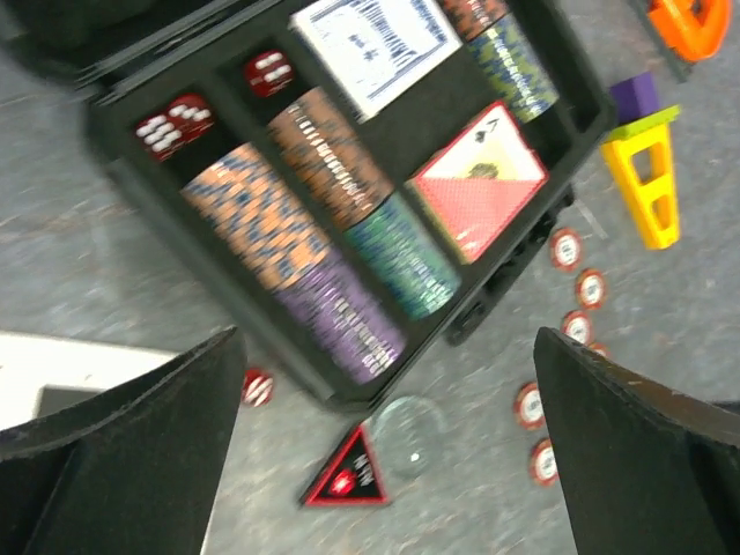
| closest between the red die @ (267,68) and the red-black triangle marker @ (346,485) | red die |
